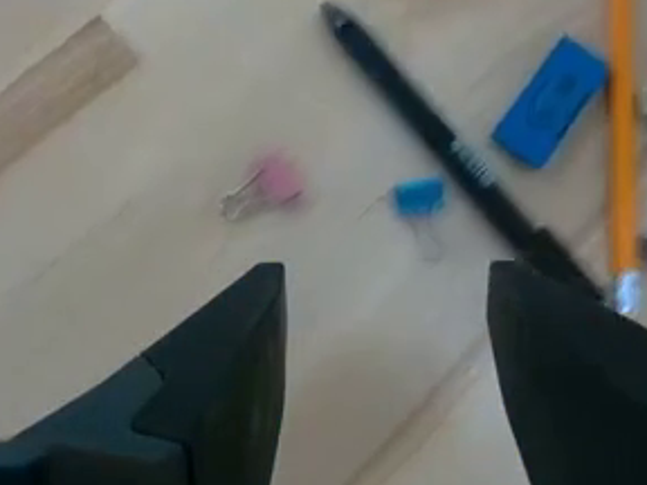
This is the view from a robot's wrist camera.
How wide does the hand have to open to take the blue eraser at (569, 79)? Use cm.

2.0 centimeters

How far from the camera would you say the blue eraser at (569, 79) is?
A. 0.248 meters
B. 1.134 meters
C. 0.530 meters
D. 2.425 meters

A

